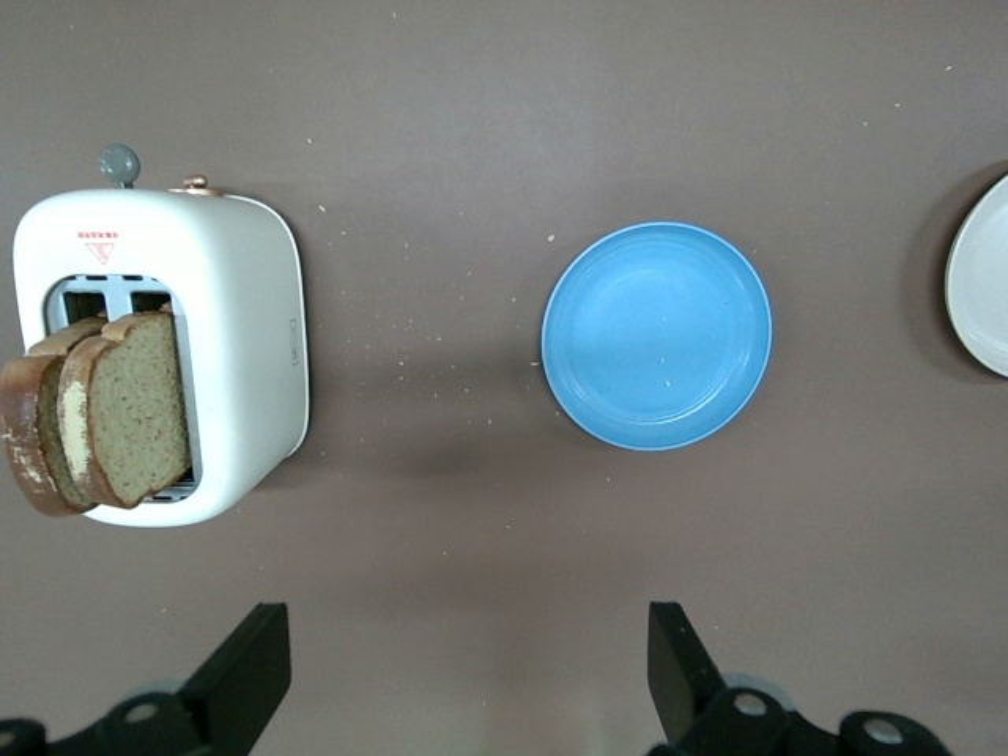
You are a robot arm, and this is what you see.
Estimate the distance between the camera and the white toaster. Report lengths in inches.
It's roughly 15.0 inches from the lens.

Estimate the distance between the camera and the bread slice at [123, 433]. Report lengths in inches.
It's roughly 13.7 inches from the lens.

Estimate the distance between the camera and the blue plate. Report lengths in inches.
It's roughly 21.2 inches from the lens.

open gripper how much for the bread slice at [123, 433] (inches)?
Around 3.0 inches, I'd say.

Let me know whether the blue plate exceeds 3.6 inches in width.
Yes.

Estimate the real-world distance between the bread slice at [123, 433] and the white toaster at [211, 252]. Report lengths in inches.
I get 4.8 inches.

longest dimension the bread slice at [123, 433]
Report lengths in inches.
Roughly 4.3 inches.

